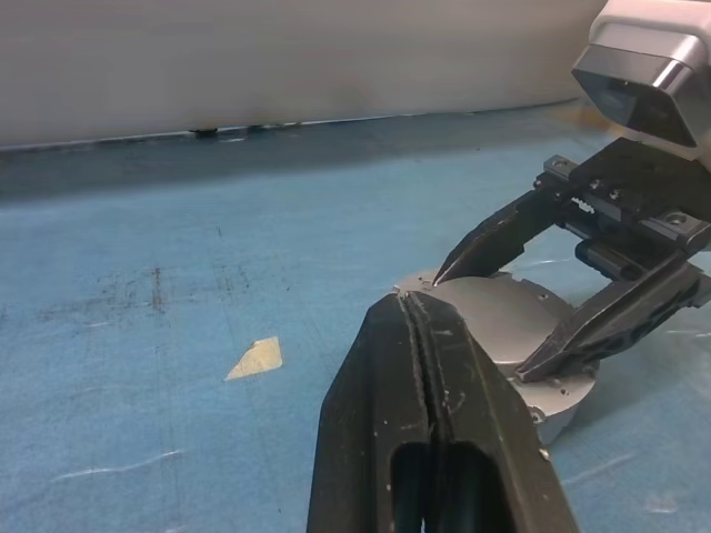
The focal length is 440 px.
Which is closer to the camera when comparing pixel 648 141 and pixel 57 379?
pixel 648 141

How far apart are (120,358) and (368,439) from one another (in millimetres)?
208

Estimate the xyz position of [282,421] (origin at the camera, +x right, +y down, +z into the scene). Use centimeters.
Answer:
(-3.3, 6.7, 19.3)

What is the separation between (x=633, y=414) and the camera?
7.69 inches

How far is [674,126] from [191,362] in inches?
9.08

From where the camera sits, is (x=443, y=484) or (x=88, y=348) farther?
(x=88, y=348)

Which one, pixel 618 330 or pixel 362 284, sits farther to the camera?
pixel 362 284

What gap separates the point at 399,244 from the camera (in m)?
0.335

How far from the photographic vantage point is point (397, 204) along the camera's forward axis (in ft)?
1.327

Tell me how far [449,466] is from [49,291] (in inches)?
11.99

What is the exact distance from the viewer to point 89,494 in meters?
0.163

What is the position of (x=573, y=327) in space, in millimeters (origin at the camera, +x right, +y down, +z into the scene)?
(78, 21, 158)

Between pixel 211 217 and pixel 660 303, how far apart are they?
12.92 inches

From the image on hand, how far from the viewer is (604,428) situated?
18.9 cm

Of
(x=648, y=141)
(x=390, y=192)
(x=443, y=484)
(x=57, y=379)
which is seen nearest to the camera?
(x=443, y=484)

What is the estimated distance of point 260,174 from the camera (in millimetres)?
470

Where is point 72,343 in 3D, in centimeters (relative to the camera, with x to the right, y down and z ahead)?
(-15.6, 4.0, 23.6)

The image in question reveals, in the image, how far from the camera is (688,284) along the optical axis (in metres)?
0.154

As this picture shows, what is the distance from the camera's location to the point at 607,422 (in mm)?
192

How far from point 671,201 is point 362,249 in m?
0.202

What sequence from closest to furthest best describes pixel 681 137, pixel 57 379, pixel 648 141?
pixel 681 137, pixel 648 141, pixel 57 379

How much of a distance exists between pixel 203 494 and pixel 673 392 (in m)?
0.214

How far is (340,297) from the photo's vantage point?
27.6 centimetres
